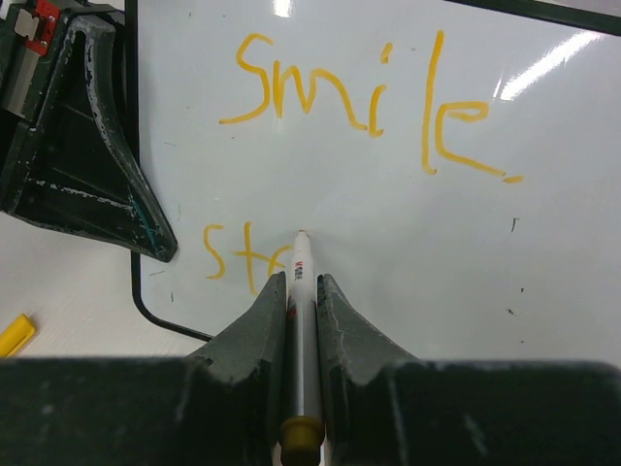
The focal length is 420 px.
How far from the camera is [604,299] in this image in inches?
8.74

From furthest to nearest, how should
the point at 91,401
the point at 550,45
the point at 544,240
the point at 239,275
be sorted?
the point at 239,275, the point at 544,240, the point at 550,45, the point at 91,401

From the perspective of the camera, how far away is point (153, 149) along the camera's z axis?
0.241 meters

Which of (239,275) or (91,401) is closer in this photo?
(91,401)

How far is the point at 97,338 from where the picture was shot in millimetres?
278

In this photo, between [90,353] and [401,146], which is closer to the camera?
[401,146]

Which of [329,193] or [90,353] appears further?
[90,353]

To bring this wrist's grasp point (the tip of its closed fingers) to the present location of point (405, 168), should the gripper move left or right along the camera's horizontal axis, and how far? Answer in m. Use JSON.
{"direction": "right", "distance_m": 0.051}

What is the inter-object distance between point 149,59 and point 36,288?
0.184m

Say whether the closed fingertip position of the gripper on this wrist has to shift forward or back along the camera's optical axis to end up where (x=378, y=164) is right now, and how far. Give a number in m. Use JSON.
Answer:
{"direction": "forward", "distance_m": 0.066}

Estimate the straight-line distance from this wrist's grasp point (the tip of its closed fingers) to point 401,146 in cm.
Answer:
9.7

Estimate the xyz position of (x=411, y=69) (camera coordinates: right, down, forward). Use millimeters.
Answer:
(47, -75, 193)

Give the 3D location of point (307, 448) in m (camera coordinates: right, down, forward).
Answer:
(-0.001, 0.040, 0.077)

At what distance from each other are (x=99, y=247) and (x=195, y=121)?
14.1 centimetres

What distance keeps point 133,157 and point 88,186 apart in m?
0.030

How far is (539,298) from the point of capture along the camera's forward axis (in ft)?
0.752

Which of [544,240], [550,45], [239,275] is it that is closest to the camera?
[550,45]

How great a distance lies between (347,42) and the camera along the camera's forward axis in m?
0.194

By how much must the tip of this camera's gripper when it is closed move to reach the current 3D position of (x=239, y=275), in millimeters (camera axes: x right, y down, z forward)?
(-42, 9, 116)

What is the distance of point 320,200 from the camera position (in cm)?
23.1

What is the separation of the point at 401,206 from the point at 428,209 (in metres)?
0.014

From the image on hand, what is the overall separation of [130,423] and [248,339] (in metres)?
0.057

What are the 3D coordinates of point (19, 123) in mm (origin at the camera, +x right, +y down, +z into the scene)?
(-141, -53, 201)

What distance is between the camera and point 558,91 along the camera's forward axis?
0.605 ft

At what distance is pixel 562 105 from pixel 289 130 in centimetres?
12.7

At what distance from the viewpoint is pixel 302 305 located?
0.126 m

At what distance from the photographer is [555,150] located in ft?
0.640
